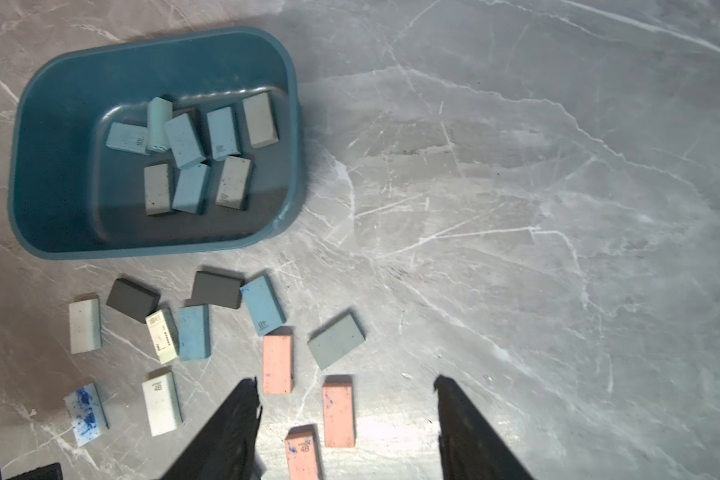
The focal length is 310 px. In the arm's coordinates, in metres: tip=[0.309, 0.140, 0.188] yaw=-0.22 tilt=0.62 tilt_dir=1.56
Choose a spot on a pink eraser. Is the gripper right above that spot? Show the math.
Pink eraser: at (279, 344)
Spot straight below the gripper: (378, 314)
Error right in the image ~ -0.086 m
Error up in the image ~ -0.024 m
Image right, in the arm's axes = (cos(yaw), sin(yaw)) = (cos(-0.22), sin(-0.22)) = (0.976, -0.218)
Image up, in the arm's axes = (-sin(yaw), cos(yaw)) = (0.218, 0.976)
Move = error right * image right + error up * image up = -0.086 * (0.976, -0.218) + (-0.024) * (0.218, 0.976) = (-0.089, -0.005) m
Goal = tip + move = (0.309, 0.140) + (-0.089, -0.005) = (0.220, 0.135) m
Length of the move = sqrt((-0.089)**2 + (-0.005)**2) = 0.089 m
Lined up (within 0.02 m)? 0.089 >= 0.02, so no
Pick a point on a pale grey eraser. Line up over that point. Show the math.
Pale grey eraser: at (235, 169)
Spot straight below the gripper: (378, 314)
Error right in the image ~ -0.131 m
Error up in the image ~ 0.119 m
Image right, in the arm's axes = (cos(yaw), sin(yaw)) = (cos(-0.22), sin(-0.22)) = (0.976, -0.218)
Image up, in the arm's axes = (-sin(yaw), cos(yaw)) = (0.218, 0.976)
Move = error right * image right + error up * image up = -0.131 * (0.976, -0.218) + 0.119 * (0.218, 0.976) = (-0.102, 0.145) m
Goal = tip + move = (0.309, 0.140) + (-0.102, 0.145) = (0.207, 0.285) m
Length of the move = sqrt((-0.102)**2 + 0.145**2) = 0.177 m
Lined up before moving (within 0.02 m)? 0.177 >= 0.02, so no
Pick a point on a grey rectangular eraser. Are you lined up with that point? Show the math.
Grey rectangular eraser: at (131, 299)
Spot straight below the gripper: (378, 314)
Error right in the image ~ -0.230 m
Error up in the image ~ 0.006 m
Image right, in the arm's axes = (cos(yaw), sin(yaw)) = (cos(-0.22), sin(-0.22)) = (0.976, -0.218)
Image up, in the arm's axes = (-sin(yaw), cos(yaw)) = (0.218, 0.976)
Move = error right * image right + error up * image up = -0.230 * (0.976, -0.218) + 0.006 * (0.218, 0.976) = (-0.223, 0.056) m
Goal = tip + move = (0.309, 0.140) + (-0.223, 0.056) = (0.086, 0.196) m
Length of the move = sqrt((-0.223)**2 + 0.056**2) = 0.230 m
Lined up (within 0.02 m)? 0.230 >= 0.02, so no
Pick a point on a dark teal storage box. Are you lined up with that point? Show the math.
Dark teal storage box: at (76, 201)
Spot straight below the gripper: (378, 314)
Error right in the image ~ -0.291 m
Error up in the image ~ 0.093 m
Image right, in the arm's axes = (cos(yaw), sin(yaw)) = (cos(-0.22), sin(-0.22)) = (0.976, -0.218)
Image up, in the arm's axes = (-sin(yaw), cos(yaw)) = (0.218, 0.976)
Move = error right * image right + error up * image up = -0.291 * (0.976, -0.218) + 0.093 * (0.218, 0.976) = (-0.264, 0.154) m
Goal = tip + move = (0.309, 0.140) + (-0.264, 0.154) = (0.045, 0.294) m
Length of the move = sqrt((-0.264)**2 + 0.154**2) = 0.306 m
Lined up (within 0.02 m)? 0.306 >= 0.02, so no
